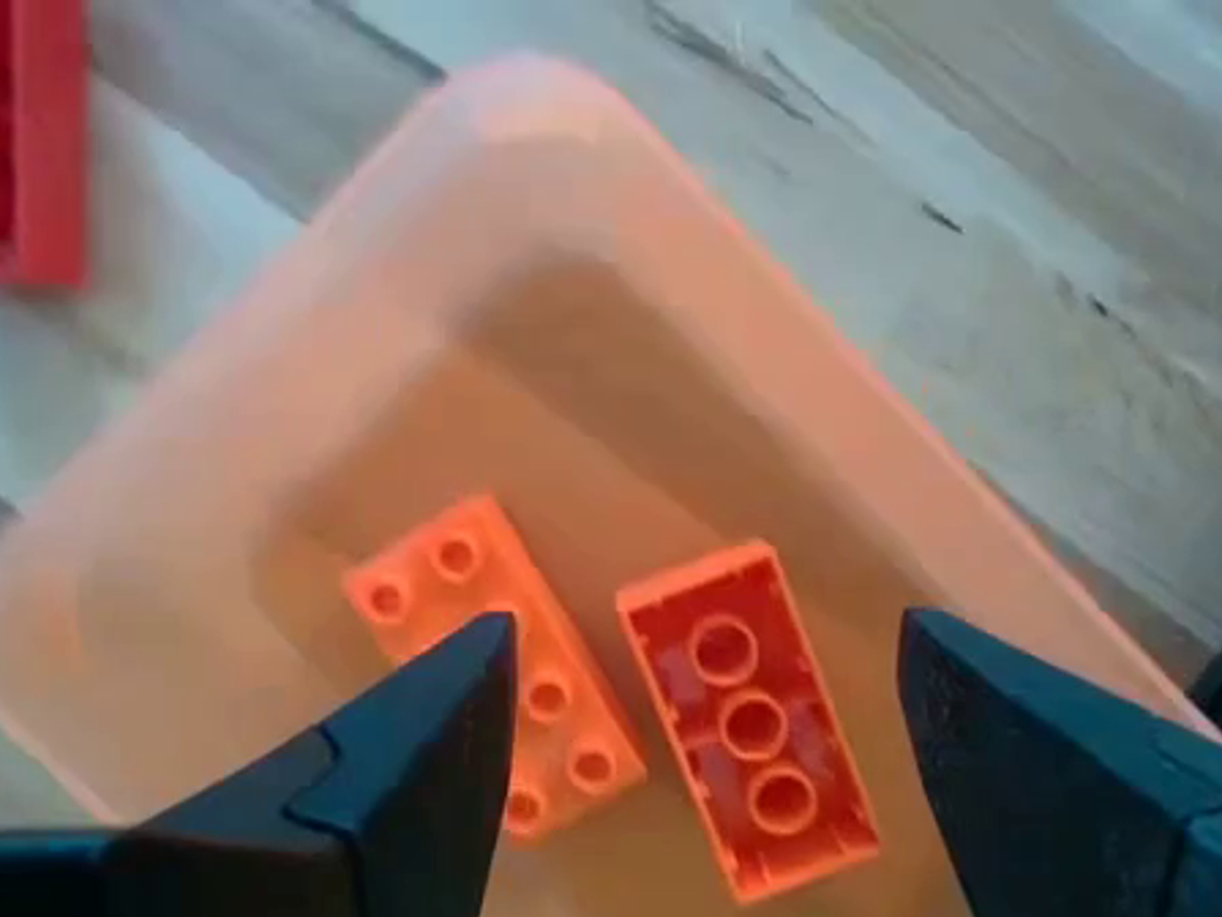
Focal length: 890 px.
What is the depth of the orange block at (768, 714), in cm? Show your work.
Actual size ≈ 2.8 cm
Edge pixels: (676, 749), (824, 693)
Size in the image = √((824 − 676)² + (749 − 693)²) = 158 px
Distance = focal length × actual size ÷ size in the image = 890 × 2.8 ÷ 158 = 15.8 cm
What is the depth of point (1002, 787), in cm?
8.2
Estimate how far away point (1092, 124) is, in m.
0.188
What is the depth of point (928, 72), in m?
0.187
